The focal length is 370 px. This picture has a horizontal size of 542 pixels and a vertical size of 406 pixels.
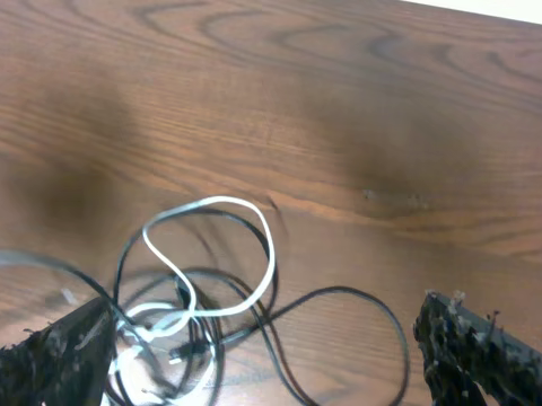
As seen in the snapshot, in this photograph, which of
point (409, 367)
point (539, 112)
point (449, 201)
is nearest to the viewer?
point (409, 367)

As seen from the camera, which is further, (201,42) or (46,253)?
(201,42)

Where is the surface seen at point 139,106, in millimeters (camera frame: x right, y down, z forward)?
(-175, -128, 479)

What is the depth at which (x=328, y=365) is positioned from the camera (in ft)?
1.32

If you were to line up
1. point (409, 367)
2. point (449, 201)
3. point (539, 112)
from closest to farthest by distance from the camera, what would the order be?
point (409, 367), point (449, 201), point (539, 112)

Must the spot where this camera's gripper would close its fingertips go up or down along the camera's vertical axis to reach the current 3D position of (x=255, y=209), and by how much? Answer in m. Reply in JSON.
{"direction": "up", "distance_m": 0.027}

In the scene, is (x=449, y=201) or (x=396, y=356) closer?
(x=396, y=356)

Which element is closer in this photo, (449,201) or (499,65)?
(449,201)

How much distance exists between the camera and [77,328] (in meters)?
0.08

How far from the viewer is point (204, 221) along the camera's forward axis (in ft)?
1.45

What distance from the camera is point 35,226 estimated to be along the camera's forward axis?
430 mm

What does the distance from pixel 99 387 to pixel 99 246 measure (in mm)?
374

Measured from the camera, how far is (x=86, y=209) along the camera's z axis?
17.27 inches

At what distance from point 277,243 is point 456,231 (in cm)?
21.9

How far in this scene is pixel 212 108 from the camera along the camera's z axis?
482mm

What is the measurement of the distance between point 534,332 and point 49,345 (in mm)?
505

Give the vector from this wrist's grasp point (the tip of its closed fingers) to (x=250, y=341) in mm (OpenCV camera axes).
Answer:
(-20, 119, 312)

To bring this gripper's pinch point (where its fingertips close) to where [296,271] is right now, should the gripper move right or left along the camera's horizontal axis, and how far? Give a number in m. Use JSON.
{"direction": "right", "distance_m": 0.033}

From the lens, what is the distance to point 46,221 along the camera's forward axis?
0.43 m

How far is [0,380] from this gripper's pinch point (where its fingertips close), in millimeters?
55

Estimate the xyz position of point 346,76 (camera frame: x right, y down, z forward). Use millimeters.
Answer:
(102, -174, 504)

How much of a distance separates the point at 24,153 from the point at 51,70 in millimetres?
125

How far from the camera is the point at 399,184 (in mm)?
464

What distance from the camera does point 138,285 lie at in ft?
1.37

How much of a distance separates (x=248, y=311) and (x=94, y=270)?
18.7cm

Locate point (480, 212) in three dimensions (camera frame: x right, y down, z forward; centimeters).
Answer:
(25.8, 1.2, 45.8)

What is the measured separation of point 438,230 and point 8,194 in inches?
20.85
